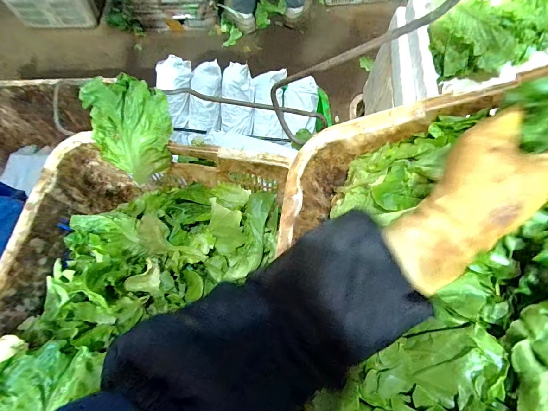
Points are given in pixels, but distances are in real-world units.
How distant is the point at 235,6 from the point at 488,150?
1.744 meters

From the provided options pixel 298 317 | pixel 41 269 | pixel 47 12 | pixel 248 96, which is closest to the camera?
pixel 298 317

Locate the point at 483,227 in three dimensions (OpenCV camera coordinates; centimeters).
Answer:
(14.5, 1.5, 21.0)

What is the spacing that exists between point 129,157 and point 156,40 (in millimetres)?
1246

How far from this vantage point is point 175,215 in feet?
2.086

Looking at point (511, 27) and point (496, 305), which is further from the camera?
point (511, 27)

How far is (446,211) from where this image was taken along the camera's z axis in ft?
0.730

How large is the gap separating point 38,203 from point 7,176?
0.737m

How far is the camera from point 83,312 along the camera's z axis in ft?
1.856

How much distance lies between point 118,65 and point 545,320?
1.615m

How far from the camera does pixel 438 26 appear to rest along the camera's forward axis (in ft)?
2.210

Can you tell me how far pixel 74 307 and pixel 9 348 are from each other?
0.333 feet

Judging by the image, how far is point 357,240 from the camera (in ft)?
0.709

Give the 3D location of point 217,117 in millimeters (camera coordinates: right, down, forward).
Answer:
(-195, -306, 1055)

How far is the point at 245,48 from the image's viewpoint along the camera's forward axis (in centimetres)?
160.6

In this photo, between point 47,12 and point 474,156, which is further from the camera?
point 47,12

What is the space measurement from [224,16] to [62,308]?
161.9 centimetres

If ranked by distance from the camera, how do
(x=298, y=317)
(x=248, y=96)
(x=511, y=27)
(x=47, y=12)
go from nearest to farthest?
(x=298, y=317)
(x=511, y=27)
(x=248, y=96)
(x=47, y=12)

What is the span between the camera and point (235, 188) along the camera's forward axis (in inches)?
25.28

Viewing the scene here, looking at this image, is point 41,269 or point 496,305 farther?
point 41,269

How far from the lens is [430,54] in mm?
676

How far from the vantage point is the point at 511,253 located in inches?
9.42

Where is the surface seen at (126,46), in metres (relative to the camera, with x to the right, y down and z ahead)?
(-0.899, -0.970, 1.861)
